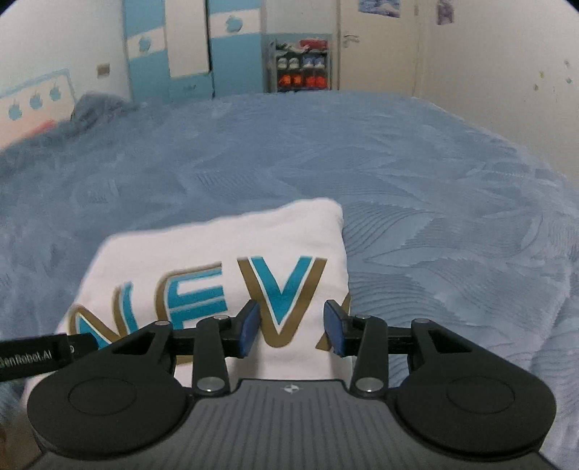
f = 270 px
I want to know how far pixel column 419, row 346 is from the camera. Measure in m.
~0.074 m
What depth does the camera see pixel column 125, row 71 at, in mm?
~1527 mm
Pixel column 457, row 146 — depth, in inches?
~19.4 in
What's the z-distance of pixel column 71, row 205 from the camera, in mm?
~396 mm
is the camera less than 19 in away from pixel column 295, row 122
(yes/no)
no
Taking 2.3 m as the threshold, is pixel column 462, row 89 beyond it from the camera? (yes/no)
no
